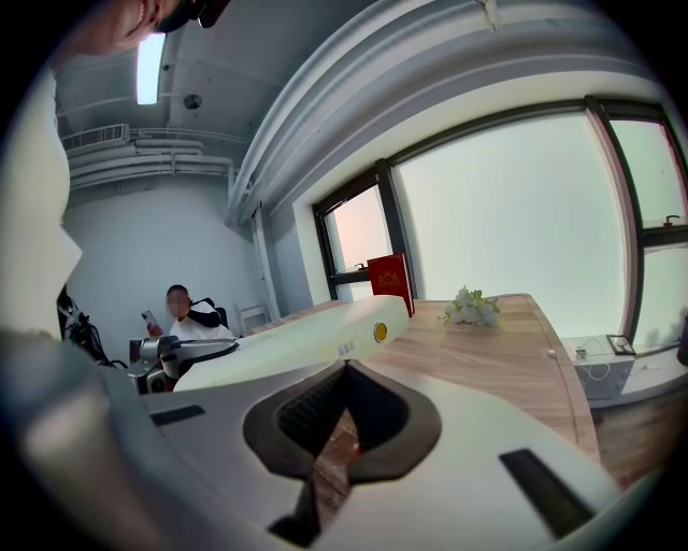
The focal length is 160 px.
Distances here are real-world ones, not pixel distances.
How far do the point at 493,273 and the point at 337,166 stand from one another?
136.1 centimetres

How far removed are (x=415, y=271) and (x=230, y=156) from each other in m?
2.943

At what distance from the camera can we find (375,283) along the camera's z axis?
0.722 metres

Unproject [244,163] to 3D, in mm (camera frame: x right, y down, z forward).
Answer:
(-838, -932, 1036)

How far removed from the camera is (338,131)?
1.014 m

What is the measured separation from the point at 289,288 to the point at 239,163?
2078 millimetres

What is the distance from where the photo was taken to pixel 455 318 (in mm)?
476

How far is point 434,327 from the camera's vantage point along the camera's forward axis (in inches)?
19.56

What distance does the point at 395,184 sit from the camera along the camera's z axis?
1156mm

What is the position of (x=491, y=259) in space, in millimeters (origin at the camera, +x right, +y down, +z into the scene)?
(931, -109, 835)

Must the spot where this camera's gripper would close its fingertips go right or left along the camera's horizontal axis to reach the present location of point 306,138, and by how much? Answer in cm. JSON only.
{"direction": "left", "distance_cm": 27.8}

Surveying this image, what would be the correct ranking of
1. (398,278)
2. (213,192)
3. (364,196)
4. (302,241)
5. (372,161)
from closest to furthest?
(398,278) < (372,161) < (364,196) < (302,241) < (213,192)

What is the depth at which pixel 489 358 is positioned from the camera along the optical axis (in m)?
0.272

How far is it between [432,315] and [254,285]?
231.2 cm

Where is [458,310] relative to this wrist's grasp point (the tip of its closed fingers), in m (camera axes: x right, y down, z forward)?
(0.380, 0.060, 0.368)

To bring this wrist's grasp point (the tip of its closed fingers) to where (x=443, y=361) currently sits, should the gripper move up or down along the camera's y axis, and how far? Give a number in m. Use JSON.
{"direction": "down", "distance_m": 0.147}

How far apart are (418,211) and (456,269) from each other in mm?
507

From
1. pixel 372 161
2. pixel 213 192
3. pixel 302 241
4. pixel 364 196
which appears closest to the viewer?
pixel 372 161

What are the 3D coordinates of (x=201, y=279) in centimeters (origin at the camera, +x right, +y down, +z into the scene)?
(-190.4, 3.2, 170.5)

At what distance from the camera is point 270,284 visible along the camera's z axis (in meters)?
1.936

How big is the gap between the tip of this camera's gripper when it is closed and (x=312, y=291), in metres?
1.586

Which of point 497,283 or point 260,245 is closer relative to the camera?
point 497,283

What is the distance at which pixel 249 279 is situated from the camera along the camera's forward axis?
84.45 inches

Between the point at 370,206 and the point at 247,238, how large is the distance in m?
1.866

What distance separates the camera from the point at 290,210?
1.641 metres

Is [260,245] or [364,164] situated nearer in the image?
[364,164]

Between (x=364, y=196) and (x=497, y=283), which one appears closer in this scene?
(x=497, y=283)
